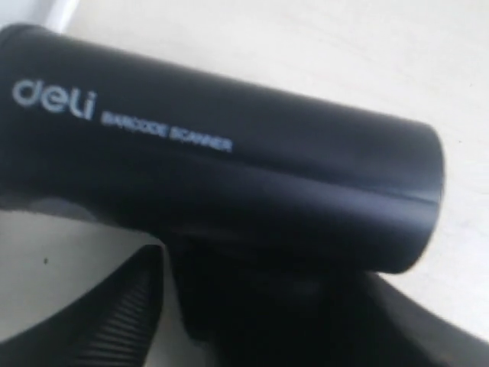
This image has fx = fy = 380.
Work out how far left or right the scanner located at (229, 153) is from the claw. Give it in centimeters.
0.5 cm left
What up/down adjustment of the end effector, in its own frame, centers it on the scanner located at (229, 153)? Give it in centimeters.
4.9 cm up
